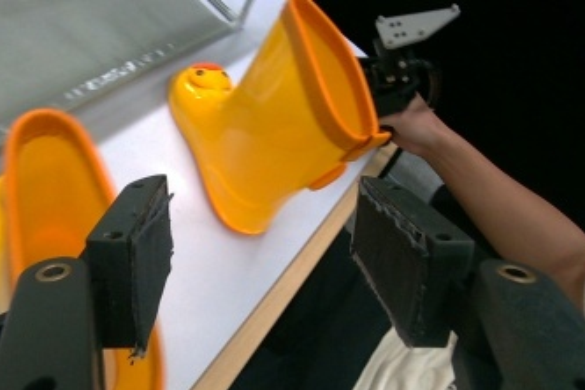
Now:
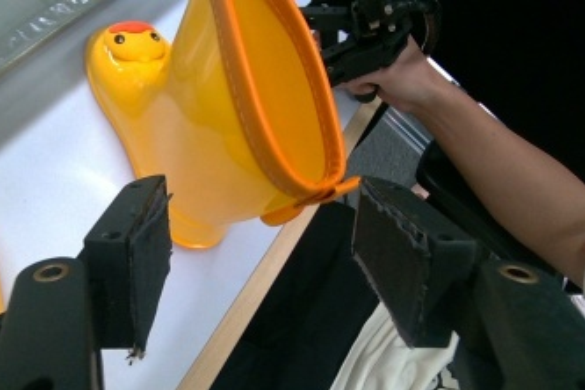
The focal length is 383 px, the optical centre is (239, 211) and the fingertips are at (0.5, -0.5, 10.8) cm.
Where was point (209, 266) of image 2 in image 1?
[254, 252]
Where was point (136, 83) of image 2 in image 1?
[208, 104]
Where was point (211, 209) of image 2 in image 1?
[263, 194]
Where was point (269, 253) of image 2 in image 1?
[302, 253]
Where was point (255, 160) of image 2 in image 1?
[318, 122]
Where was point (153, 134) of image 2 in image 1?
[219, 140]
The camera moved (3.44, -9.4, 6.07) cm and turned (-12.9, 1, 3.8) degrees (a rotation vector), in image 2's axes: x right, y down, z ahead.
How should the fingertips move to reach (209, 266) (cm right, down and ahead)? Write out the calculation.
In image 1: (254, 252)
Lens distortion: small
Corrected for the turn = (254, 252) rotated by (12.9, -1, -3.8) degrees = (247, 165)
Shift in y = 165 − 266 = -101 px
Pixels from centre = 165 − 211 = -46 px
Depth = (focal length × move down − pixels from centre × move ahead) ÷ shift = (383 × (-9.4) − (-46) × 6.07) ÷ (-101) = (-3600.2 − (-279.22)) ÷ (-101) = -3320.98 ÷ (-101) = 32.9 cm
Right of the camera = (x − centre x) × depth ÷ focal length = (209 − 239) × 32.9 ÷ 383 = -2.6 cm
Down from the camera = (y − centre y) × depth ÷ focal length = (266 − 211) × 32.9 ÷ 383 = 4.7 cm
From the fingertips = (right, down, depth) − fingertips = (-2.6, 4.7, 32.9) − (0.5, -0.5, 10.8) = (-3.1, 5.2, 22.1) cm
Would the fingertips close on that exact spot? no
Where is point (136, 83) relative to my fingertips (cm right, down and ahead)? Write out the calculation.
In image 1: (208, 104)
Lens distortion: small
Corrected for the turn = (208, 104) rotated by (12.9, -1, -3.8) degrees = (187, 6)
Shift in y = 6 − 83 = -77 px
Pixels from centre = 6 − 211 = -205 px
Depth = (focal length × move down − pixels from centre × move ahead) ÷ shift = (383 × (-9.4) − (-205) × 6.07) ÷ (-77) = (-3600.2 − (-1244.35)) ÷ (-77) = -2355.85 ÷ (-77) = 30.6 cm
Right of the camera = (x − centre x) × depth ÷ focal length = (136 − 239) × 30.6 ÷ 383 = -8.2 cm
Down from the camera = (y − centre y) × depth ÷ focal length = (83 − 211) × 30.6 ÷ 383 = -10.2 cm
From the fingertips = (right, down, depth) − fingertips = (-8.2, -10.2, 30.6) − (0.5, -0.5, 10.8) = (-8.7, -9.7, 19.8) cm
Would the fingertips close on that exact spot? no
